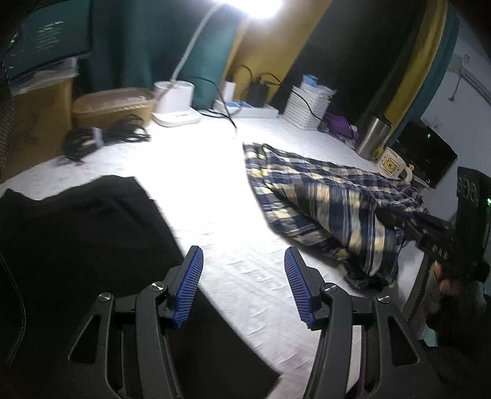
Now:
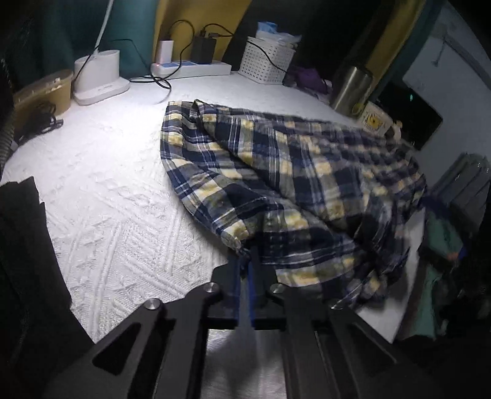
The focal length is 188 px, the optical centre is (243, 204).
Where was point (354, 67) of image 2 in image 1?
[376, 118]
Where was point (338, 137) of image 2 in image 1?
[359, 179]
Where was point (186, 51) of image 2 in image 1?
[244, 93]
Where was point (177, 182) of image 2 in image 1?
[264, 202]
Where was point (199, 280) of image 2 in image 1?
[278, 259]
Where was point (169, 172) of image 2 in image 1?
[258, 195]
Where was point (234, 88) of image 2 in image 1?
[282, 132]
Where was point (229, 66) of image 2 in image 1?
[277, 111]
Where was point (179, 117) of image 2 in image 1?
[255, 156]
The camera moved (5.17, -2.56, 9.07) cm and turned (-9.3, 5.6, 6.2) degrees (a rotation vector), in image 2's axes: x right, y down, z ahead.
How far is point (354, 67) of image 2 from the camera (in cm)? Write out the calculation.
In image 1: (376, 118)
Lens distortion: too large to triangulate
Estimated depth ≈ 32.2 cm
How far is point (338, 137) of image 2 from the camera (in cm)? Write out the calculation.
In image 1: (359, 179)
Lens distortion: too large to triangulate
Estimated depth ≈ 26.2 cm
